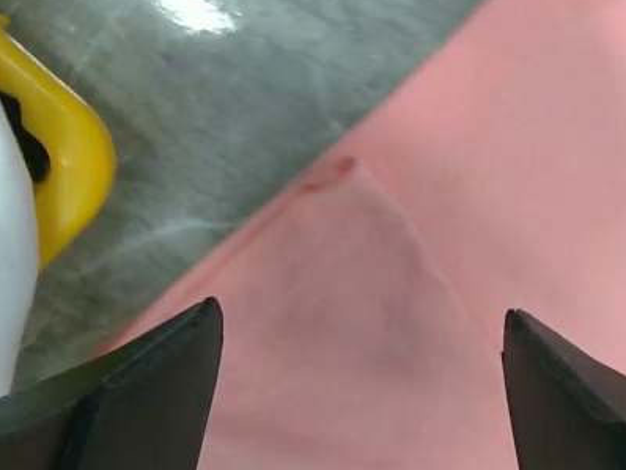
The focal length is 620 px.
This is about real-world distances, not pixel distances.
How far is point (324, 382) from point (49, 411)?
16.2 cm

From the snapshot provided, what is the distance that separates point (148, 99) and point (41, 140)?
0.065 m

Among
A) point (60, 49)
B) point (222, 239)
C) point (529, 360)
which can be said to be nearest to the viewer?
point (529, 360)

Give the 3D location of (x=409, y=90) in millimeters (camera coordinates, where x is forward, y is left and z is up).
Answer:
(215, -34, 51)

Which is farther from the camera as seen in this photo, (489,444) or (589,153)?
(489,444)

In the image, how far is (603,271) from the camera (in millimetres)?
247

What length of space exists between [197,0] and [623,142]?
16.7 cm

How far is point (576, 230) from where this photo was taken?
0.787ft

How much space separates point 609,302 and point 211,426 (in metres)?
0.171

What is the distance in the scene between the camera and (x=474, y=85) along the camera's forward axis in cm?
21.8

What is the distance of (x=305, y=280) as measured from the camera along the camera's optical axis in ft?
0.743

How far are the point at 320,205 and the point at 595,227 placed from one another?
0.377 feet

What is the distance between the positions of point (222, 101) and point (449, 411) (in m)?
0.152

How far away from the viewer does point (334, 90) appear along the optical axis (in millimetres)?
211

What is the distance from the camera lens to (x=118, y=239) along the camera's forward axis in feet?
0.695

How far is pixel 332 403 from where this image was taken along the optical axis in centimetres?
24.0

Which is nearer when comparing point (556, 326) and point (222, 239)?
point (222, 239)

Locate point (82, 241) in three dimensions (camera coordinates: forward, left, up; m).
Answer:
(0.210, 0.074, -0.002)

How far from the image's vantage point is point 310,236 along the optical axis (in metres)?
0.222

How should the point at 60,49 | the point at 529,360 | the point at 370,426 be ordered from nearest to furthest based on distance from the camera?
the point at 529,360 < the point at 60,49 < the point at 370,426

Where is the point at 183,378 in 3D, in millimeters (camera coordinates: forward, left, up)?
(125, 25, -28)

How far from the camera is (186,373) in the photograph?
0.416 ft

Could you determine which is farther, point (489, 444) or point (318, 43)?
point (489, 444)
